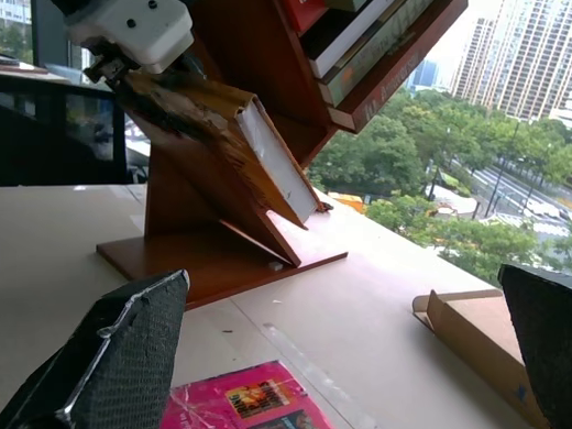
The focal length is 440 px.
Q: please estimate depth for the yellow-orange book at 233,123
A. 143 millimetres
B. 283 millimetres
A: B
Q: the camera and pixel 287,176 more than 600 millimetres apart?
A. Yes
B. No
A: B
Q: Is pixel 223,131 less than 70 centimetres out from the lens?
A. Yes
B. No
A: A
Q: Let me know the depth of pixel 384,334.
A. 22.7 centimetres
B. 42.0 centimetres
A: B
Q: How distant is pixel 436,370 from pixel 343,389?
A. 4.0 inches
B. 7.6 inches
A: A
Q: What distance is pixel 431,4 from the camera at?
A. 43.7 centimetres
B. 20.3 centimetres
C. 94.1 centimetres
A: A
